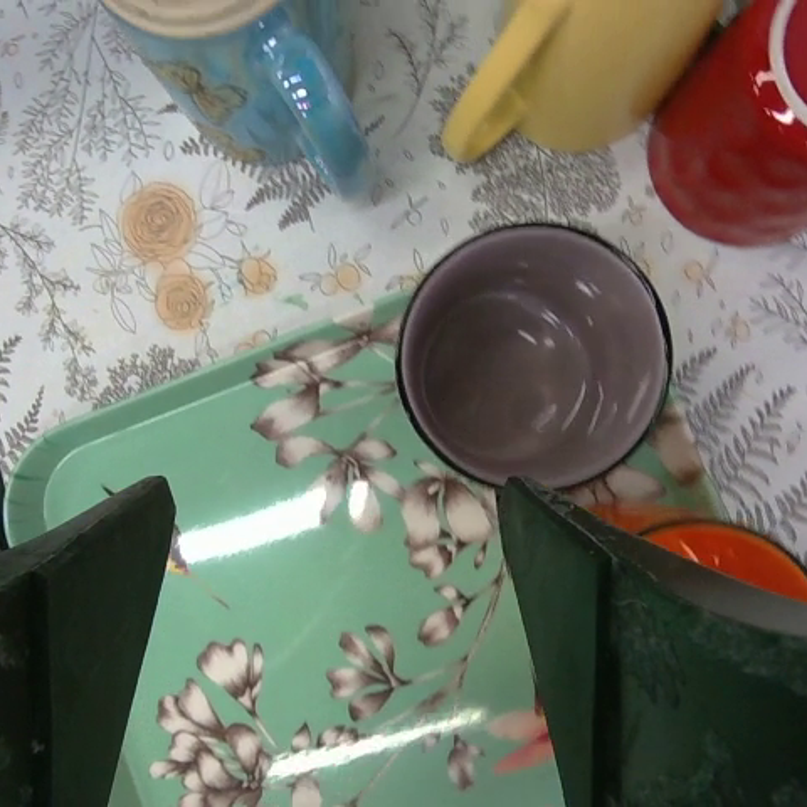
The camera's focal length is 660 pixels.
A point further along the ray from the red mug at [760, 138] past the floral teal mug at [259, 71] lies on which side of the floral teal mug at [259, 71], left or right?
=> Left
To tow the red mug at [760, 138] over to the floral teal mug at [259, 71], which way should the robot drag it, right or left?
=> Left
